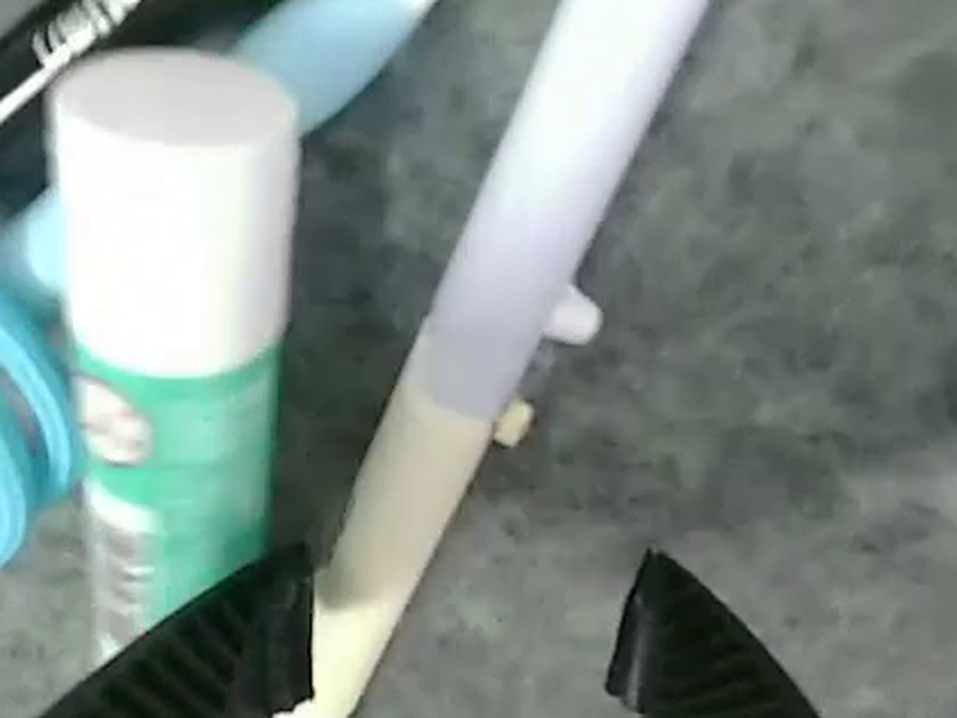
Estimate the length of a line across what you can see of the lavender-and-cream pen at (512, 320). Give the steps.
Physical size ≈ 1.5 cm
Edges: (438, 288), (566, 343)
Size in the image = √((566 − 438)² + (343 − 288)²) = 139 px
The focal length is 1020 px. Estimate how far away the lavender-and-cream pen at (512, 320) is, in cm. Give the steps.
Depth = focal length × physical size ÷ size in the image = 1020 × 1.5 ÷ 139 = 11.0 cm
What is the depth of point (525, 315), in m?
0.108
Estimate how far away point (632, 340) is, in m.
0.115
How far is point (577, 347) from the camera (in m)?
0.116
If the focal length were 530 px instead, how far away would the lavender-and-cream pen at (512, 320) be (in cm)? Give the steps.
Depth = focal length × physical size ÷ size in the image = 530 × 1.5 ÷ 139 = 5.7 cm
